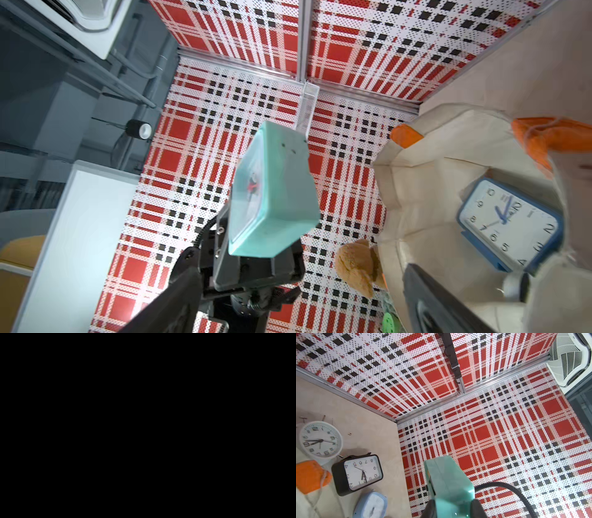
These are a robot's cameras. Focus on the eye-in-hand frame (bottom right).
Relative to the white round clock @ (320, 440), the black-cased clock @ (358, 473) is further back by 7.8 cm.
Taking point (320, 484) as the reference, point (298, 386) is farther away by 23.3 cm.
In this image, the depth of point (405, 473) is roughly 79.7 cm.
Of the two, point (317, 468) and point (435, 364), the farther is point (435, 364).
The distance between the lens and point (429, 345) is 49.9 cm.
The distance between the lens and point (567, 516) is 51.1 cm.
